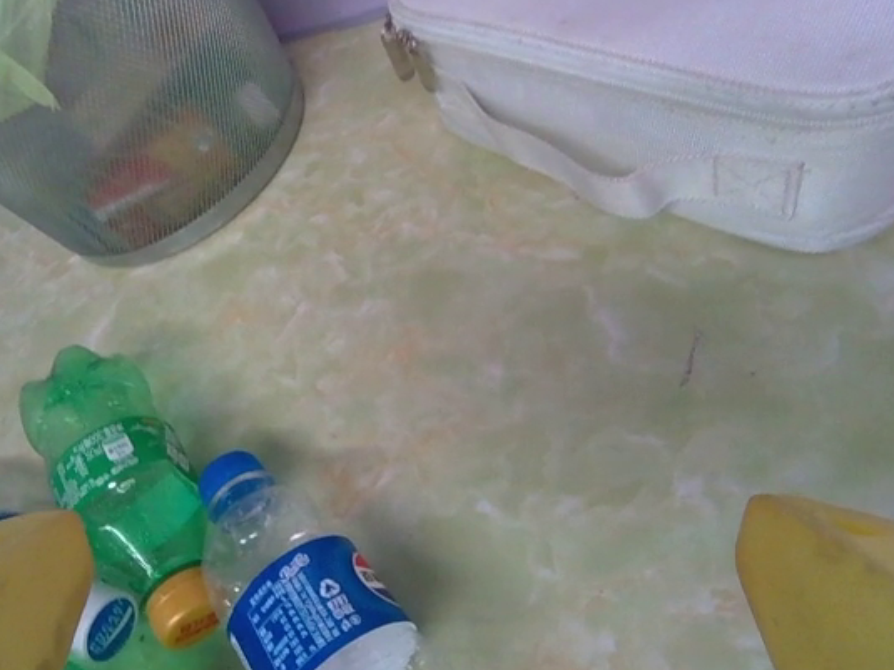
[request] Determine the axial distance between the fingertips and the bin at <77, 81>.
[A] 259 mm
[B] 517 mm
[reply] A
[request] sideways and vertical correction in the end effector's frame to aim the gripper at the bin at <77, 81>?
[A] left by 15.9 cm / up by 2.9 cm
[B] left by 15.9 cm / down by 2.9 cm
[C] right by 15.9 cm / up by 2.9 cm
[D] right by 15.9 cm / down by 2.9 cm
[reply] A
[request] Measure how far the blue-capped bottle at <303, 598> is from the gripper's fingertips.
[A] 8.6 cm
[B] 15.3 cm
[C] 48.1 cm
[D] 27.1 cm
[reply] B
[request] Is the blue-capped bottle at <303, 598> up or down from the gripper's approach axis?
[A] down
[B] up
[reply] A
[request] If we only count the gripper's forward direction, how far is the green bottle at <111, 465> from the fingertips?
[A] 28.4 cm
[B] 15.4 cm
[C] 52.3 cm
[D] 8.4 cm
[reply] B
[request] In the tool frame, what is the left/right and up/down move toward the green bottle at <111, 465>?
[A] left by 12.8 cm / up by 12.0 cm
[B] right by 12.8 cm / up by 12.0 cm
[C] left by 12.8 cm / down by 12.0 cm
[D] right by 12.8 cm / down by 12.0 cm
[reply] C
